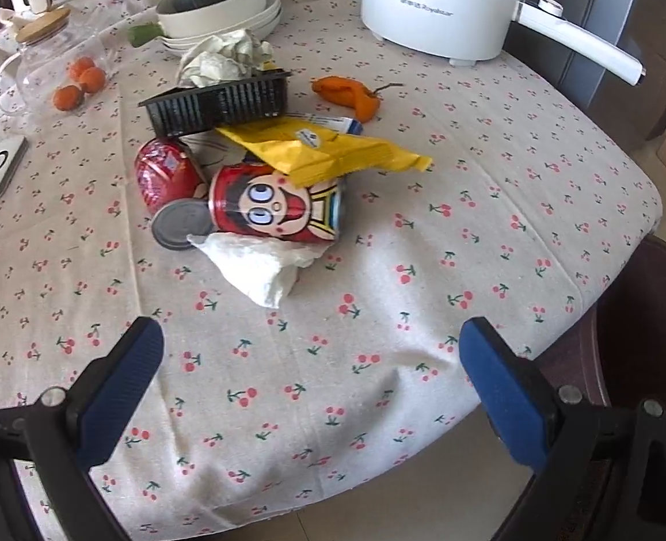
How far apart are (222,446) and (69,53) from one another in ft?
1.807

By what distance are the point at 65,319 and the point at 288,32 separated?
1.445ft

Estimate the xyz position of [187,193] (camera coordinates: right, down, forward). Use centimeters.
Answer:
(-9.6, -5.0, 21.6)

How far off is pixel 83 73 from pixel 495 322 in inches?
20.93

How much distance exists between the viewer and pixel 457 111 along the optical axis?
329mm

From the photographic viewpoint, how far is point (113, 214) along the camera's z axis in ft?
0.852

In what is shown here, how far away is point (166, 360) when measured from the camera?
21.0cm

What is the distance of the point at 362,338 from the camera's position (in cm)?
22.4

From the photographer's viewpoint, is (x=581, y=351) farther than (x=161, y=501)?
Yes

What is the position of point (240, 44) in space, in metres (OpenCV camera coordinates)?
(-0.079, -0.193, 0.253)

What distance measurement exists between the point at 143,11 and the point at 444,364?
0.589m

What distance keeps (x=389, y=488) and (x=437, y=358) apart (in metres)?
0.353

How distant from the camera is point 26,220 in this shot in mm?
250

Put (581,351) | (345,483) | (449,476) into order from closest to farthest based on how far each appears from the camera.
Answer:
(345,483)
(581,351)
(449,476)

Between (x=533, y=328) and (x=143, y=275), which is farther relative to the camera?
(x=143, y=275)

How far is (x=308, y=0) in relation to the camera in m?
0.467

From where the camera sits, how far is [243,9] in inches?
12.83

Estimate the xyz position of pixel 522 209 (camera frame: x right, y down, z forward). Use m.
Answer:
(0.159, -0.046, 0.263)

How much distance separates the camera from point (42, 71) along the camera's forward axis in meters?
0.336

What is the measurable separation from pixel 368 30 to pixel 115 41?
38.8 cm

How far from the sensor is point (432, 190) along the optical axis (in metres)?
0.269

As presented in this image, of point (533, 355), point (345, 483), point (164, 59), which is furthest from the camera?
point (164, 59)

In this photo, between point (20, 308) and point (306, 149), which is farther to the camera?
point (20, 308)
